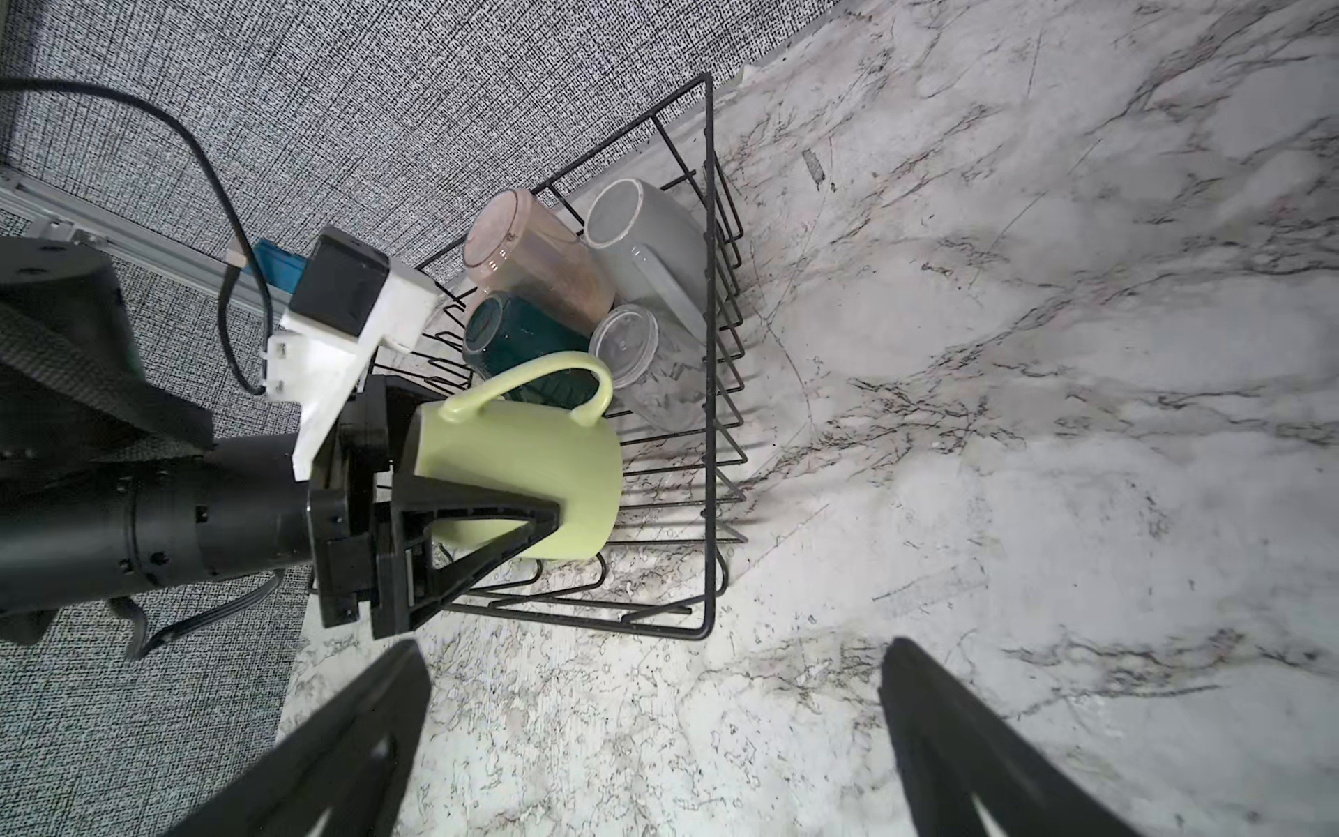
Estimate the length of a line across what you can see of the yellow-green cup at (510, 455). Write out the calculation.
Real size ≈ 10.2 cm
Opposite edges: (416, 455), (621, 455)
Apparent size = 621 − 416 = 205 px
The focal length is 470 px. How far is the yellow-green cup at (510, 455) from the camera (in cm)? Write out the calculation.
Depth = focal length × real size ÷ apparent size = 470 × 10.2 ÷ 205 = 23.4 cm
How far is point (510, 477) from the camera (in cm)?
22.6
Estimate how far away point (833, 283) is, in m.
0.346
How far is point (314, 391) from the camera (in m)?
0.192
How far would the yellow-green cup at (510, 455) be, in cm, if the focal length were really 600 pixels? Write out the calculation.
Depth = focal length × real size ÷ apparent size = 600 × 10.2 ÷ 205 = 29.9 cm
